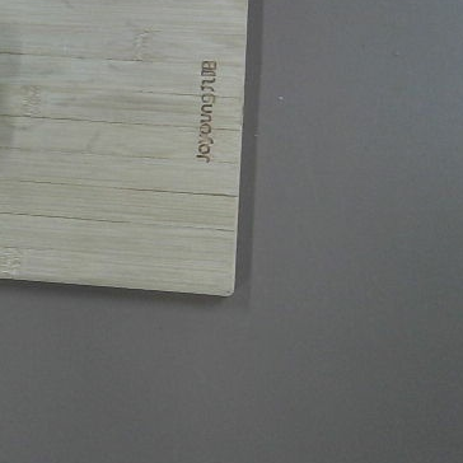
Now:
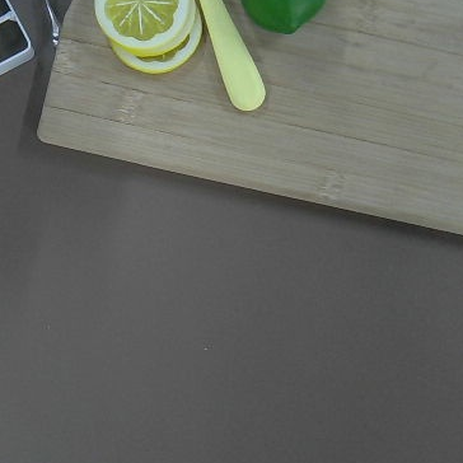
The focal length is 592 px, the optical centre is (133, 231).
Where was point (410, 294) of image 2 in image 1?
[103, 354]
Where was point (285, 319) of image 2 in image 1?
out of view
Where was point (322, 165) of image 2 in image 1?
[1, 244]
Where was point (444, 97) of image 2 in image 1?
[109, 164]
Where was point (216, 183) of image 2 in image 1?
out of view
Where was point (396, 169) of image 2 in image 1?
[70, 238]
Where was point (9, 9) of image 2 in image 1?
out of view
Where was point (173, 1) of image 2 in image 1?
out of view
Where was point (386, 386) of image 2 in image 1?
[88, 447]
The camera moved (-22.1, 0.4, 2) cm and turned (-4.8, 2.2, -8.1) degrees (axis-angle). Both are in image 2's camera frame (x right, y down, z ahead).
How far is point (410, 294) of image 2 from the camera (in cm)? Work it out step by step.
Same point in image 1: (103, 354)
Lens distortion: small
Corrected for the turn = (103, 354) rotated by (4.8, -2.2, 8.1) degrees = (67, 297)
Parallax in x = 67 - 410 = -343 px
Pixels from centre = 67 - 133 = -66 px
Depth = (focal length * move right - pixels from centre * move ahead) / parallax = (592 * (-22.1) - (-66) * 2) / (-343) = (-13083.2 - (-132)) / (-343) = -12951.2 / (-343) = 37.8 cm
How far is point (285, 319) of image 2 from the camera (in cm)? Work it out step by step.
Same point in image 1: out of view, so can't triangulate
Depth by eye: about 37.7 cm
